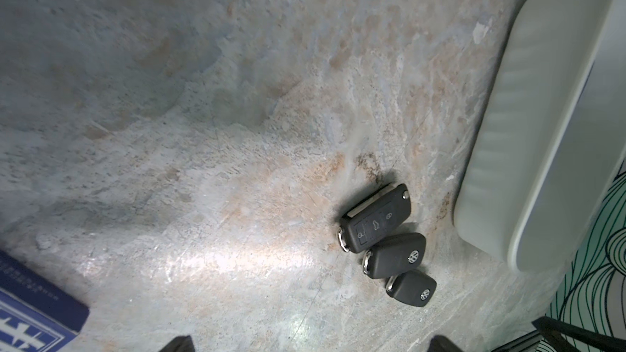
The storage box at pixel (27, 317) is the destination. Which way should the black car key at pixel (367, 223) be pushed: left or right? Answer: left
The storage box at pixel (27, 317) is the goal: which vertical direction on screen gets the black car key there? Answer: down
Would the fingertips end up short of the black car key if the gripper moved forward exactly 0.05 m? Write 1 for yes and 0 for no. Answer: 1
